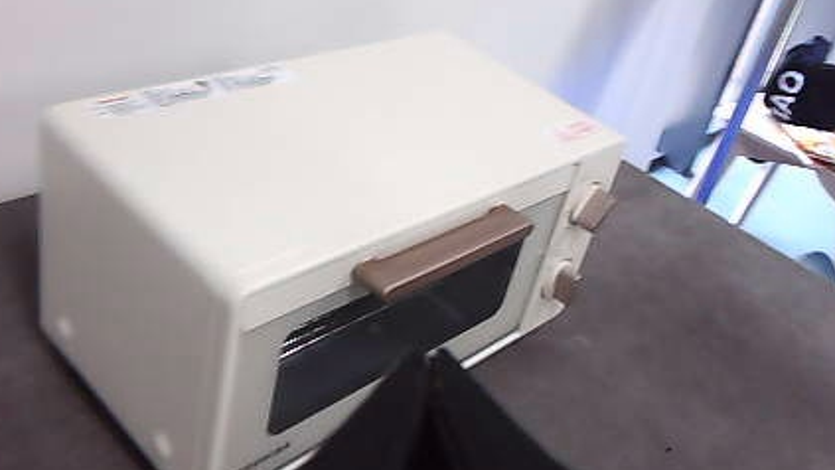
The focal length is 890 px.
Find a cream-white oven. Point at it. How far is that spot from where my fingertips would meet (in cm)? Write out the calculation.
Where the fingertips would meet: pixel (435, 414), depth: about 12.3 cm
Cream-white oven: pixel (265, 232), depth: about 48.4 cm
Forward = object depth - fingertip depth = 48.4 - 12.3 = 36.1 cm
Right of the fingertips: about -8.9 cm
Down from the fingertips: about -1.2 cm
Total distance = sqrt(forward^2 + right^2 + down^2) = sqrt(36.1^2 + (-8.9)^2 + (-1.2)^2) = 37.2 cm
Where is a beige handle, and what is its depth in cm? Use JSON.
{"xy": [397, 275], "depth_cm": 50.1}
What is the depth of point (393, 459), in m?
0.095
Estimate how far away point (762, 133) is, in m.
2.024
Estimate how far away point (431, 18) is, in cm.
107.1
